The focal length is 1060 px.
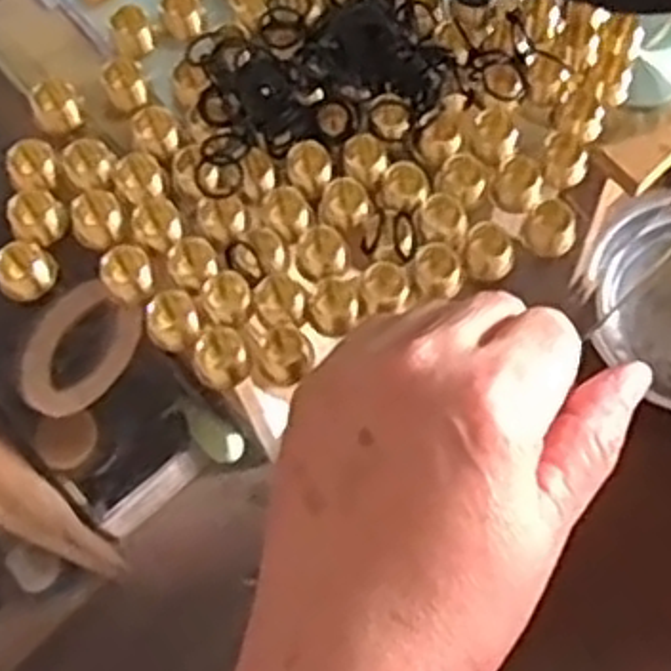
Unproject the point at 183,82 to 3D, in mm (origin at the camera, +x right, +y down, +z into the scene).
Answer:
(-62, -104, 427)

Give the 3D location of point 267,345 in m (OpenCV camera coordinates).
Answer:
(-0.024, 0.003, 0.398)

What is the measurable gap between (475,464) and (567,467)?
0.04m

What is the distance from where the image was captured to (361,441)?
0.29 meters

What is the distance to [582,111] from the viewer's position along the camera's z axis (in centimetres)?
42.2

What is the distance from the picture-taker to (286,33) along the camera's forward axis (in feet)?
1.41

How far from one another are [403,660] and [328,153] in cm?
20.8

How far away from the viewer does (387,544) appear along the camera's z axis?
0.29 metres

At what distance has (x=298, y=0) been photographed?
1.431ft

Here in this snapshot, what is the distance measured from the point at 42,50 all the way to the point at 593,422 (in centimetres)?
28.8

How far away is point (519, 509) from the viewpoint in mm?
286

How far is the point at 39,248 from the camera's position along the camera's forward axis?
1.354ft

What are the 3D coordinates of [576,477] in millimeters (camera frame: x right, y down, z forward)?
(70, 40, 311)

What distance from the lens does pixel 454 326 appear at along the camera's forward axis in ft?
1.01

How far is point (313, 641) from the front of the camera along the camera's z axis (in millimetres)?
288

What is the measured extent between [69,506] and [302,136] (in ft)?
1.55
